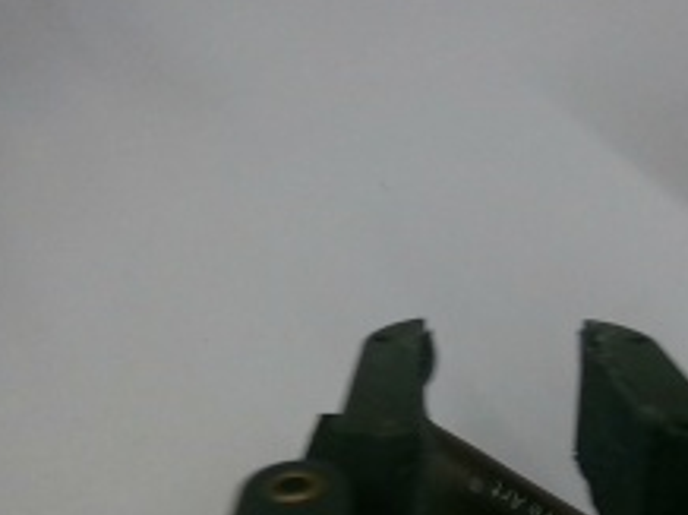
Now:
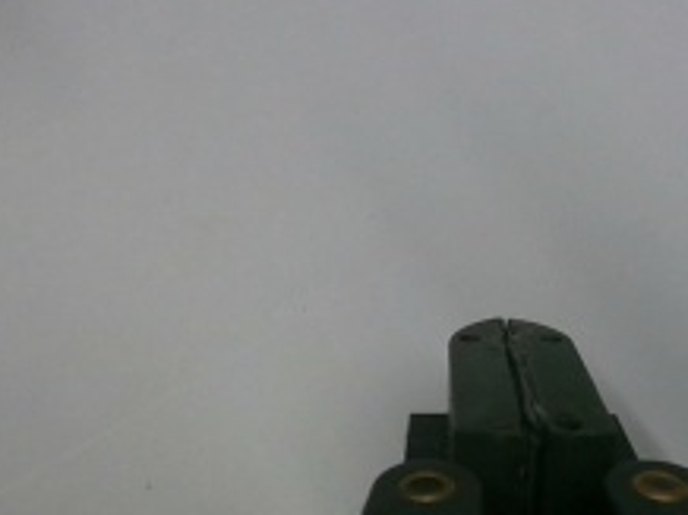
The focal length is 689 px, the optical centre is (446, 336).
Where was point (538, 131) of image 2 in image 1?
[446, 356]
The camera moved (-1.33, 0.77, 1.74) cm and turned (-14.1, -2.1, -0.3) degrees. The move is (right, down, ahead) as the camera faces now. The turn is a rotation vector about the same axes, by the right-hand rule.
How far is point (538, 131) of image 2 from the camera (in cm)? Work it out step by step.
In image 1: (446, 356)
Lens distortion: small
Without the rotation = (446, 356) rotated by (14.1, 2.1, 0.3) degrees = (472, 184)
Shift in x = 472 - 538 = -66 px
Pixels from centre = 472 - 446 = 26 px
Depth = (focal length · move right - pixels from centre · move ahead) / shift = (689 · (-1.33) - 26 · 1.74) / (-66) = (-916.37 - 45.24) / (-66) = -961.61 / (-66) = 14.6 cm
